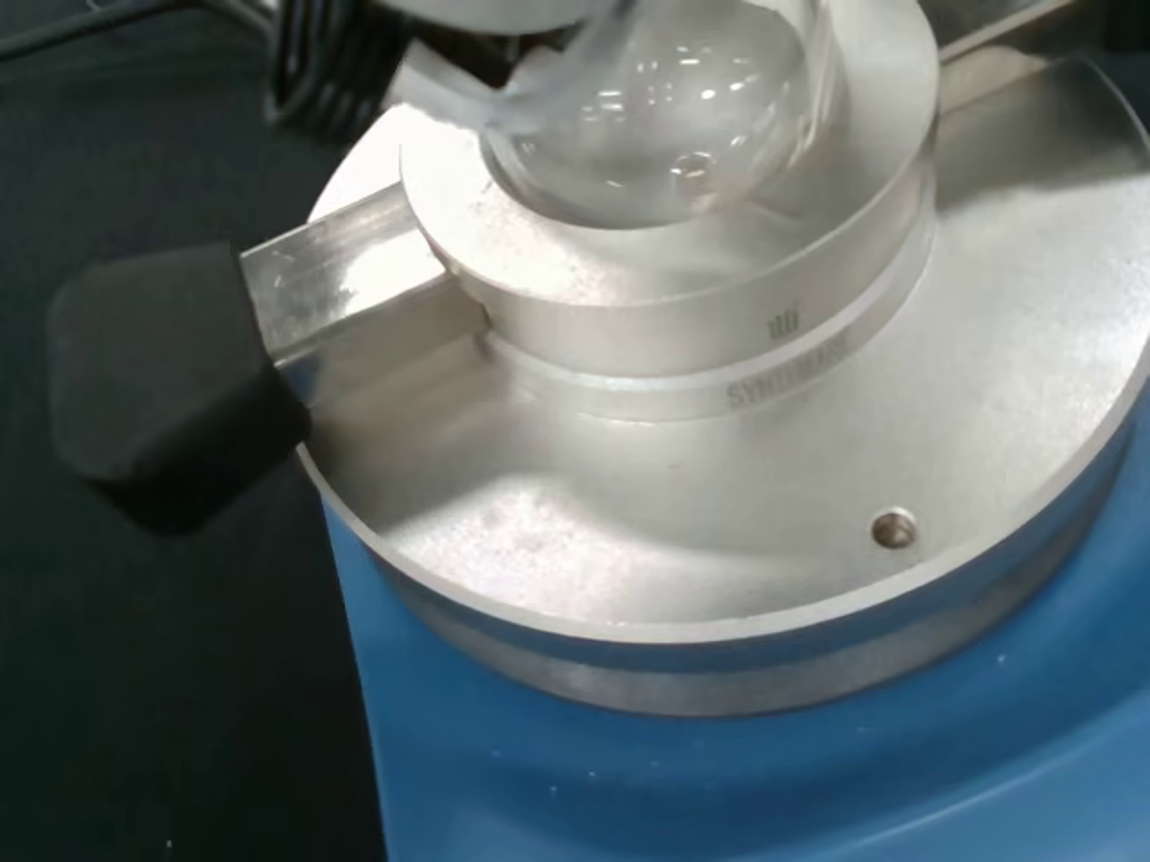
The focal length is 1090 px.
* **black knob pixel:** (164, 385)
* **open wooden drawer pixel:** No open wooden drawer visible
